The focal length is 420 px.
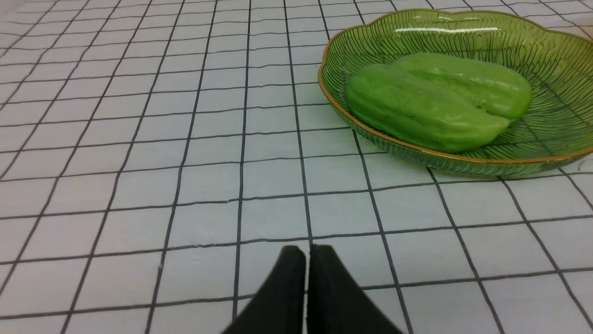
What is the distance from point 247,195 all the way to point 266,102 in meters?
0.124

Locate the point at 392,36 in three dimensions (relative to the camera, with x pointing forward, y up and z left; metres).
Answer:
(0.434, 0.141, -0.097)

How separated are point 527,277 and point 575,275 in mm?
29

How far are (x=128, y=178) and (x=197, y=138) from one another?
6.7cm

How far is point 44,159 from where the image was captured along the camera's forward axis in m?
0.349

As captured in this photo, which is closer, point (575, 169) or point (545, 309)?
point (545, 309)

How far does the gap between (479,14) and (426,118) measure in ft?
0.631

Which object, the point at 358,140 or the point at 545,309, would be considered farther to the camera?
the point at 358,140

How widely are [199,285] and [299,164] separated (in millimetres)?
124

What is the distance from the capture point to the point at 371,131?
11.84 inches

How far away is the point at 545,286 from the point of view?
0.246m

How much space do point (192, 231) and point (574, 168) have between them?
11.25 inches

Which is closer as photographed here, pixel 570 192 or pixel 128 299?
pixel 128 299

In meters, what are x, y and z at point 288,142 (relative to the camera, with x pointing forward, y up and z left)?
(0.354, 0.026, 0.008)

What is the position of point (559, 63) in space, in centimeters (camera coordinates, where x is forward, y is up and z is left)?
(39.2, 10.1, -24.4)

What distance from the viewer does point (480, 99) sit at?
33.0 cm

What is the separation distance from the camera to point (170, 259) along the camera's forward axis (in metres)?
0.270

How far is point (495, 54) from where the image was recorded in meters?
0.427

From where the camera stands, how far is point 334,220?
28.9 cm

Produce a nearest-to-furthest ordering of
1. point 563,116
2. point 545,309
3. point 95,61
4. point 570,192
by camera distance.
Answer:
point 545,309
point 570,192
point 563,116
point 95,61

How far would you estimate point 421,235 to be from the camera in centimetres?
27.6

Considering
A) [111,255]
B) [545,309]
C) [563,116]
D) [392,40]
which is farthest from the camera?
[392,40]

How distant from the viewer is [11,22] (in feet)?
1.861
